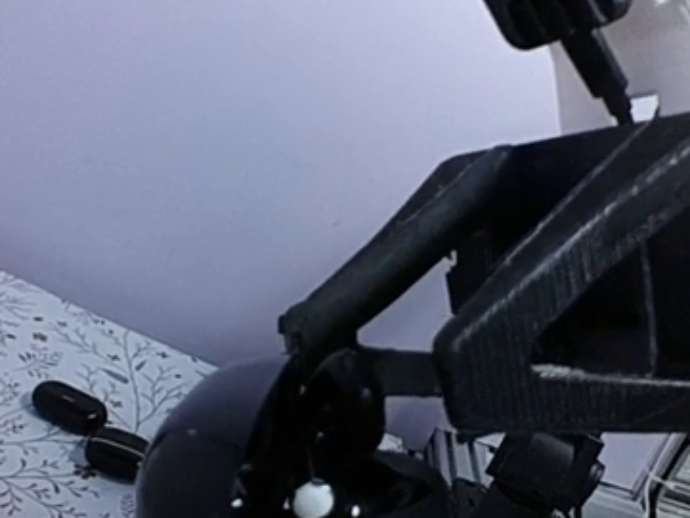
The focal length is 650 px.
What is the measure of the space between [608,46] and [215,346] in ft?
2.15

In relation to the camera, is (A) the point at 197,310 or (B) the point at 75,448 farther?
(A) the point at 197,310

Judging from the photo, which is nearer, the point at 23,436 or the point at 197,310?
the point at 23,436

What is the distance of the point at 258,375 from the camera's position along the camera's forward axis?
0.311 feet

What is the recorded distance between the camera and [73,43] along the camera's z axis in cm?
69.4

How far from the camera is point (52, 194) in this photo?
0.73 meters

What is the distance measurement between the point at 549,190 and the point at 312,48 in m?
0.56

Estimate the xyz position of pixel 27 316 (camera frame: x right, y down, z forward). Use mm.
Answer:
(-332, 59, 627)

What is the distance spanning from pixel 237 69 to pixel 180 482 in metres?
0.66

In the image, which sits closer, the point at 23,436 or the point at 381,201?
the point at 23,436

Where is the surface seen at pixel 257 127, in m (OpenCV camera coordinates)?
(-0.095, -0.143, 0.692)

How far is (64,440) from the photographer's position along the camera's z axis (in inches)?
18.46

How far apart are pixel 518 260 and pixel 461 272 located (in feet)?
0.22

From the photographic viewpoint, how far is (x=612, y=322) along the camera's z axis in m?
0.13

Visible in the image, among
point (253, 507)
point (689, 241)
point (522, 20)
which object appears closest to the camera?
point (253, 507)

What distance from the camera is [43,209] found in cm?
73.8

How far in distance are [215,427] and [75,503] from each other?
1.303 ft

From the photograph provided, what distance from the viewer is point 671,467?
717 mm

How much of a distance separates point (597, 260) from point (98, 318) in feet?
2.22

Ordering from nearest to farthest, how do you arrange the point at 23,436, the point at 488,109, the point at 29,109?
1. the point at 23,436
2. the point at 488,109
3. the point at 29,109

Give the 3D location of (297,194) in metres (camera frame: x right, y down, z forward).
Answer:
(-0.052, -0.070, 0.702)

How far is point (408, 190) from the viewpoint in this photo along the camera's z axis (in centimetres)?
68.8

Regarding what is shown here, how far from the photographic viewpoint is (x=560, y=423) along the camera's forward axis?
96 mm
